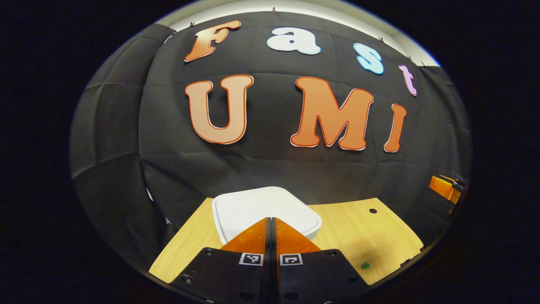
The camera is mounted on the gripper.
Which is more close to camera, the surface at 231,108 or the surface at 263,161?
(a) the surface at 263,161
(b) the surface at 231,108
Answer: (b)
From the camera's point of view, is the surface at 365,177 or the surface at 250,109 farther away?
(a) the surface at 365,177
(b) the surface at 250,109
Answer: (a)
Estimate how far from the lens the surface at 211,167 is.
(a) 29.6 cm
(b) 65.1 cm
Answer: (b)
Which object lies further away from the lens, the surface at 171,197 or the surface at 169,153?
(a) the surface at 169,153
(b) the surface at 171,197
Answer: (b)
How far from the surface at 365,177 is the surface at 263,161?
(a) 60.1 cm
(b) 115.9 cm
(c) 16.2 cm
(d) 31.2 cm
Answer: (a)
